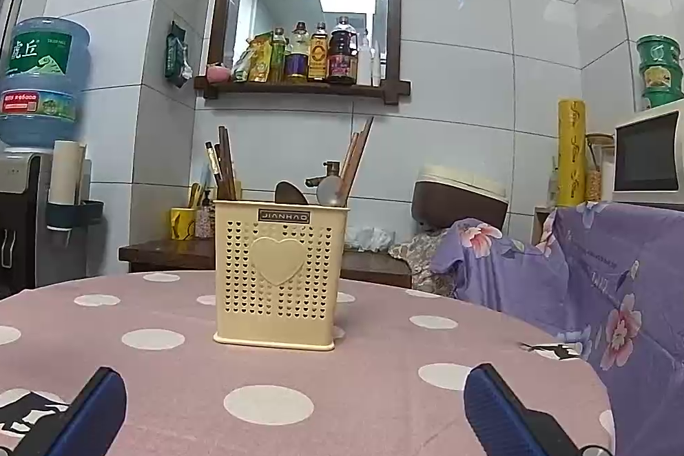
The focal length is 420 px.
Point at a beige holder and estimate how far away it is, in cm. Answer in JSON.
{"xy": [280, 255], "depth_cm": 44.4}
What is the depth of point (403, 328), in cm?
55.1
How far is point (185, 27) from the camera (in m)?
1.36
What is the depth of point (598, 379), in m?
0.35
